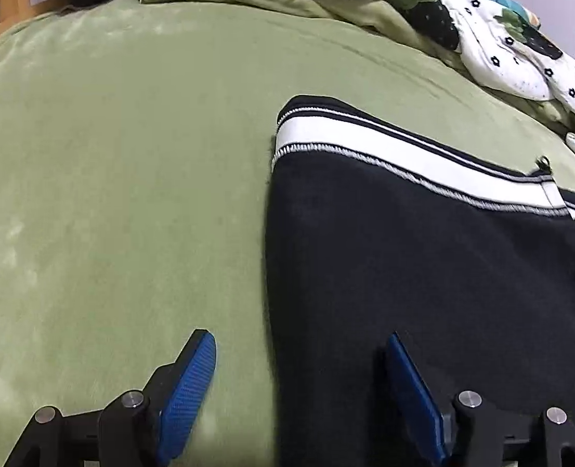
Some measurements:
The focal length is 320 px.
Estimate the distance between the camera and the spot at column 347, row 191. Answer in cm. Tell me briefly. Approximately 17.4 cm.
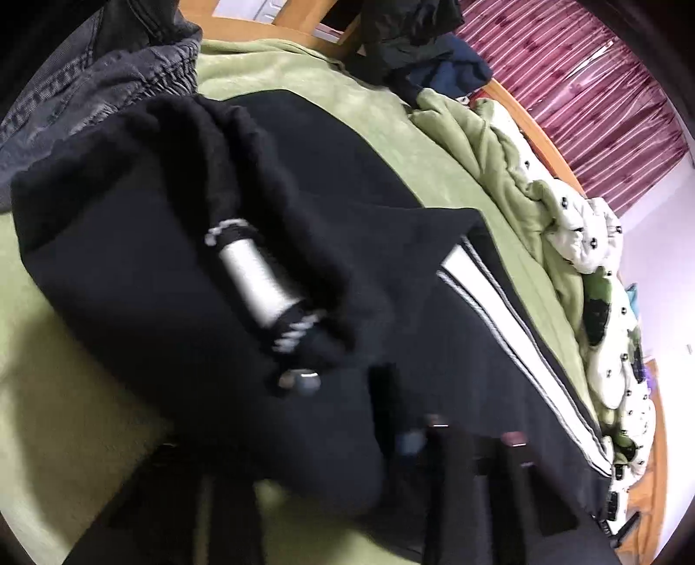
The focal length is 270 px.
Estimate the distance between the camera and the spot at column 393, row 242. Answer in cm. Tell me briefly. Approximately 16.5 cm.
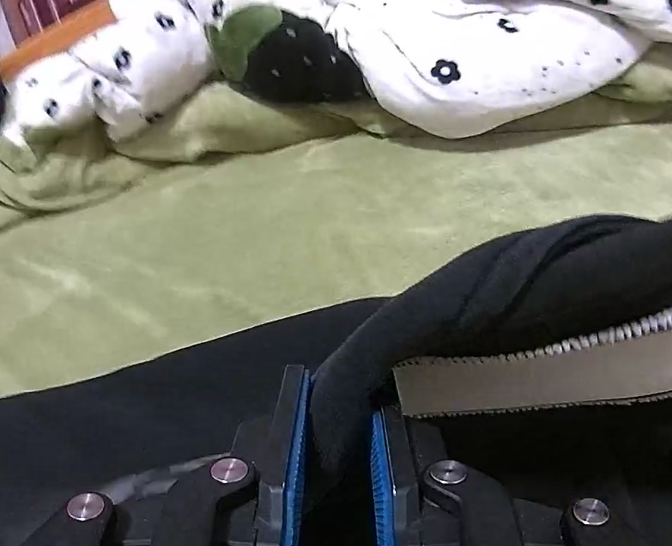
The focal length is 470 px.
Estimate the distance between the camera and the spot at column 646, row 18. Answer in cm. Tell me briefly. Approximately 33.6 cm.
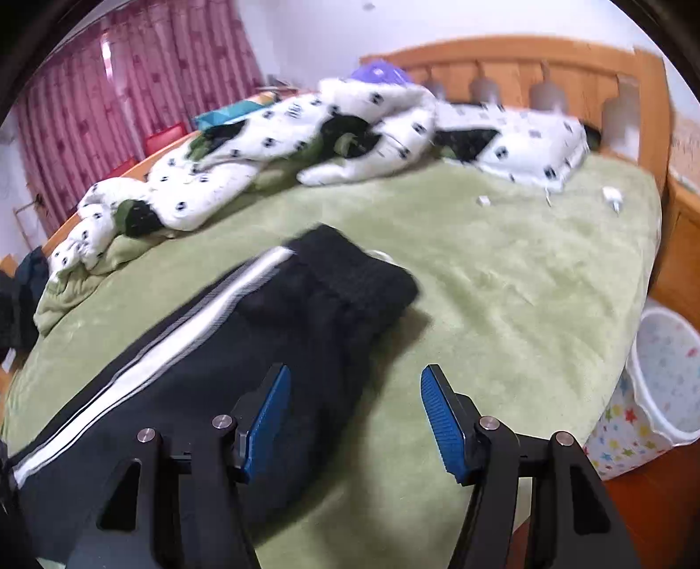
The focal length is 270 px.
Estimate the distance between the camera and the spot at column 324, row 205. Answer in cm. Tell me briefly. Approximately 49.6 cm.
